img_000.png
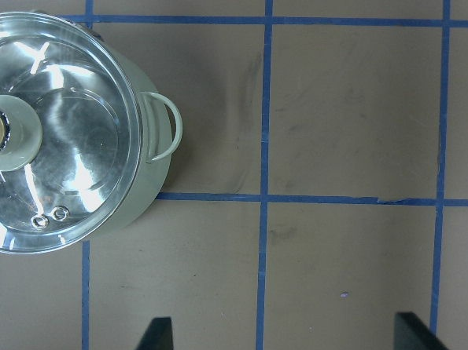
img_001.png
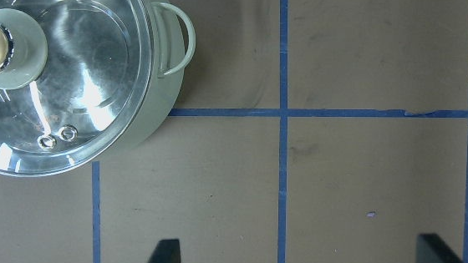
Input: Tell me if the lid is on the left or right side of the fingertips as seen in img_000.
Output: Left
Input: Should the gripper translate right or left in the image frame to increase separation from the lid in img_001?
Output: Right
